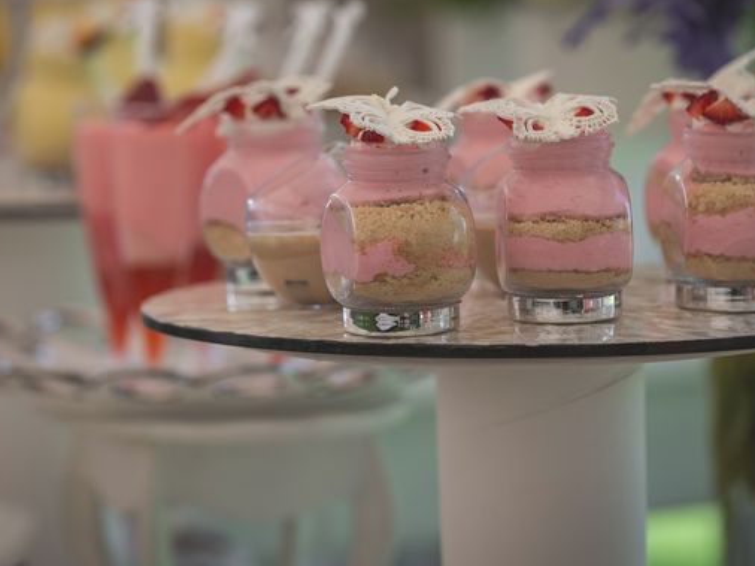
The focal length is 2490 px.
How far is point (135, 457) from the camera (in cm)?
129.7
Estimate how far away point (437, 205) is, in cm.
97.1
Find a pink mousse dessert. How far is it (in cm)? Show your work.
Position in the image: (739, 203)
Edge pixels: (730, 311), (745, 99)
Span in pixels = sqrt((745 - 730)^2 + (311 - 99)^2) = 213 px
True span: about 8.5 cm
Distance = focal length * true span / span in pixels = 2490 * 8.5 / 213 = 99.4 cm
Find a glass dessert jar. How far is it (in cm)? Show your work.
Position in the image: (396, 220)
Edge pixels: (390, 91), (405, 333)
Span in pixels = sqrt((405 - 390)^2 + (333 - 91)^2) = 242 px
True span: about 9.4 cm
Distance = focal length * true span / span in pixels = 2490 * 9.4 / 242 = 96.7 cm
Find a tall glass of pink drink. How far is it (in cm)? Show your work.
Position in the image: (142, 214)
Edge pixels: (145, 121), (148, 357)
Span in pixels = sqrt((148 - 145)^2 + (357 - 121)^2) = 236 px
True span: about 12.5 cm
Distance = focal length * true span / span in pixels = 2490 * 12.5 / 236 = 131.9 cm
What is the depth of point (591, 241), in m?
0.97
